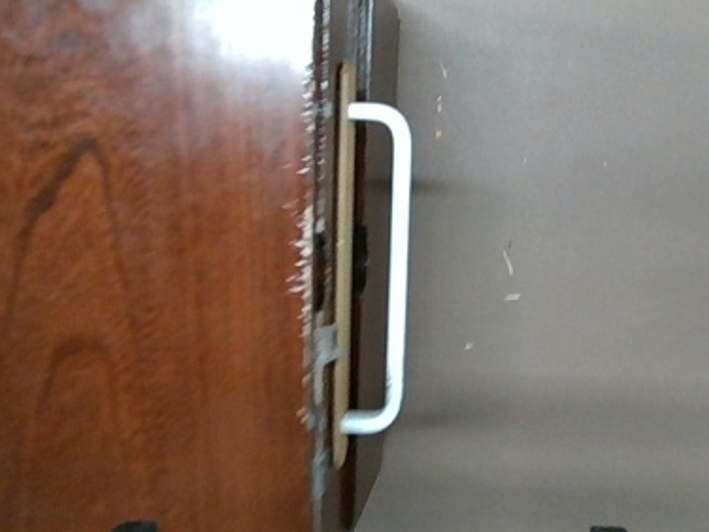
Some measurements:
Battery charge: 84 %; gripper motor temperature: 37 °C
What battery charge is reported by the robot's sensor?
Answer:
The reported battery charge is 84 %.
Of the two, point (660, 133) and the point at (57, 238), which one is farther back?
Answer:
Point (660, 133)
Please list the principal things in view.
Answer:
Reddish-brown panel, pale handle, grey surface
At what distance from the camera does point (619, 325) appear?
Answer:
Around 49.9 cm
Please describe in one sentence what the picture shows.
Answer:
The picture shows a pale handle mounted on the chipped edge of a glossy reddish-brown panel, beside a plain grey surface.
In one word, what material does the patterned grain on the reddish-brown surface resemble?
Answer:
Wood
